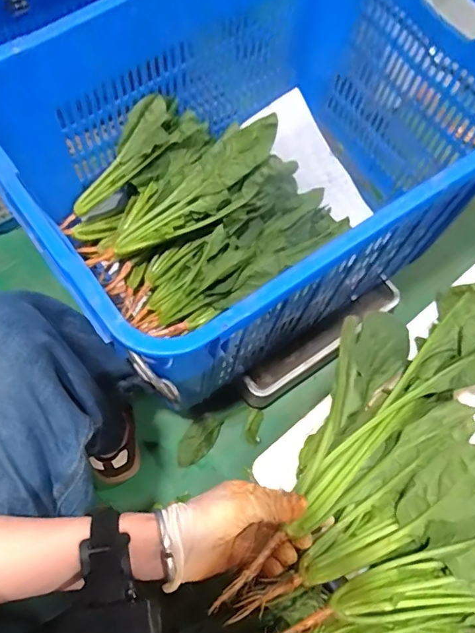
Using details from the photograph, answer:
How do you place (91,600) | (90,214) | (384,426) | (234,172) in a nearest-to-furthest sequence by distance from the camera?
(91,600)
(384,426)
(234,172)
(90,214)

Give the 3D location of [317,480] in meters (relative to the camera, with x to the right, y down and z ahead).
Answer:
(0.065, 0.140, 0.382)

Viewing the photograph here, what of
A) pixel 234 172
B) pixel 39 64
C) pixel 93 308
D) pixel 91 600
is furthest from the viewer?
pixel 234 172

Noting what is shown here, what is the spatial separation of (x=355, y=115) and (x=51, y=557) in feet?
2.809

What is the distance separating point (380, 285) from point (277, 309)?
12.71 inches

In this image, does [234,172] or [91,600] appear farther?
[234,172]

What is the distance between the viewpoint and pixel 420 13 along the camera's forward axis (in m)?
0.789

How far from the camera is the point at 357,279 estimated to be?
716 mm

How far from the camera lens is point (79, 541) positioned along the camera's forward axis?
1.018ft

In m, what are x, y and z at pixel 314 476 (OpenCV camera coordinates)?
(0.063, 0.137, 0.384)

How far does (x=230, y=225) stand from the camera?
0.705 metres

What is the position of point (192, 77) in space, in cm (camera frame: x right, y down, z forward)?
(-7.2, -31.4, 79.9)

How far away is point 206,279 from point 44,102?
0.290 meters

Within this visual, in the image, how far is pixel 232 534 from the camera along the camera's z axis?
334 mm

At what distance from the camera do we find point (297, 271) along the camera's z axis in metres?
0.496

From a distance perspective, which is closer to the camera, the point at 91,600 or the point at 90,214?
the point at 91,600

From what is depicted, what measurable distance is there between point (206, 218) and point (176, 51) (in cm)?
21.2

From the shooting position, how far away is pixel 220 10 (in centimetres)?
75.4

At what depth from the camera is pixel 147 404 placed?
31.75 inches

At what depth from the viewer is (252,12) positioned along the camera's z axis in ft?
2.580

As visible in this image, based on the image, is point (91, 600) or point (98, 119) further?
point (98, 119)

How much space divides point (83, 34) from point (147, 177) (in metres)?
0.176

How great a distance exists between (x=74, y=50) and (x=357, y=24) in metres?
0.426
